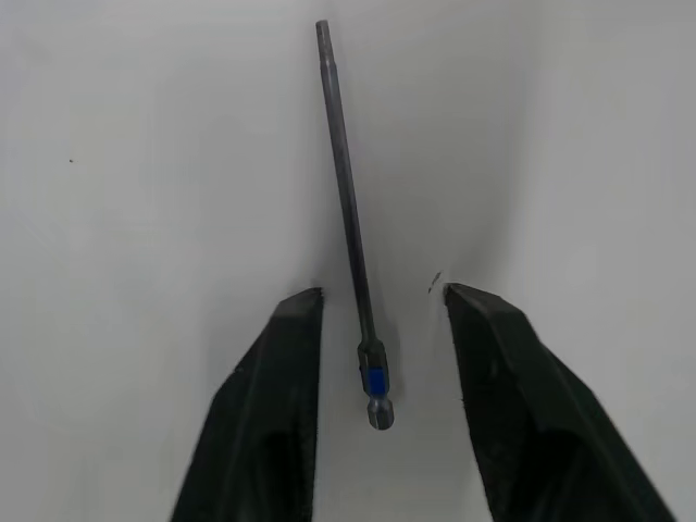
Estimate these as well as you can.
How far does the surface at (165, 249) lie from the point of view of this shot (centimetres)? About 9.9 cm from the camera.
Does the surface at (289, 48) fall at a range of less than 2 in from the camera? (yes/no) No.
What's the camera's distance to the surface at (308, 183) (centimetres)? I'd estimate 9.8 cm.
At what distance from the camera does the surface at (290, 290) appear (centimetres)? It's 10.4 cm away.
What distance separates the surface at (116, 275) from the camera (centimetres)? 9.9 cm or so.
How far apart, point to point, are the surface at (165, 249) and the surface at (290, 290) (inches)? Roughly 1.2 in in a straight line.
